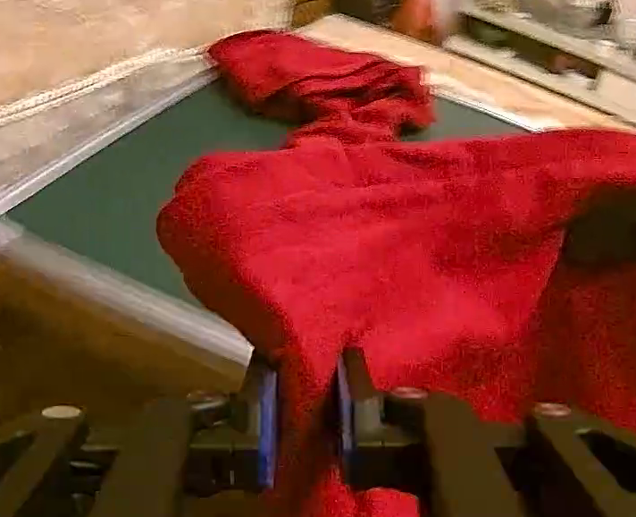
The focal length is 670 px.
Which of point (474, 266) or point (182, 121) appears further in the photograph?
point (182, 121)

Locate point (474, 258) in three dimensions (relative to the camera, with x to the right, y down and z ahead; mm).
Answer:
(43, 0, 178)

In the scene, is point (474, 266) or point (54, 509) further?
point (474, 266)

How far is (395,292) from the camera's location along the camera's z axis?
160mm

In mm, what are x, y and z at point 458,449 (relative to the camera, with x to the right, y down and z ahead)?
(19, 26, 85)

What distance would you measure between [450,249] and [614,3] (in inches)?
85.33

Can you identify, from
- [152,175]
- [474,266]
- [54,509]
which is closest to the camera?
[54,509]

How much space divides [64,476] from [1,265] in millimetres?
359

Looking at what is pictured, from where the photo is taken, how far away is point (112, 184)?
0.467 meters

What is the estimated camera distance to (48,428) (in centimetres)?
8.6

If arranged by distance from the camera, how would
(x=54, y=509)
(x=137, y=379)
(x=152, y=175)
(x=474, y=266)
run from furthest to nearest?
(x=152, y=175)
(x=137, y=379)
(x=474, y=266)
(x=54, y=509)

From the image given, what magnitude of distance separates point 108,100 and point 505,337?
1.015 meters

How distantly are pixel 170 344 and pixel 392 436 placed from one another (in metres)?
0.287

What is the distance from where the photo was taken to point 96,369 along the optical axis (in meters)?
0.416

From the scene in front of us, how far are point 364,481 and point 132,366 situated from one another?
0.320 meters

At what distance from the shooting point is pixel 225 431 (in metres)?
0.101

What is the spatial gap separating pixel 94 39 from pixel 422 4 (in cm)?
143.3

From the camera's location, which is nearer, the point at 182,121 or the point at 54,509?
the point at 54,509

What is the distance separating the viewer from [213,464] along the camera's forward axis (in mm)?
94

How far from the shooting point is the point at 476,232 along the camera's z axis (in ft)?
0.577

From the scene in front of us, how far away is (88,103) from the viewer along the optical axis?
1022mm

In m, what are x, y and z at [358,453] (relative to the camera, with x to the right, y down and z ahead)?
(0.006, 0.030, 0.098)

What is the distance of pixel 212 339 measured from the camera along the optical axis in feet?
1.209
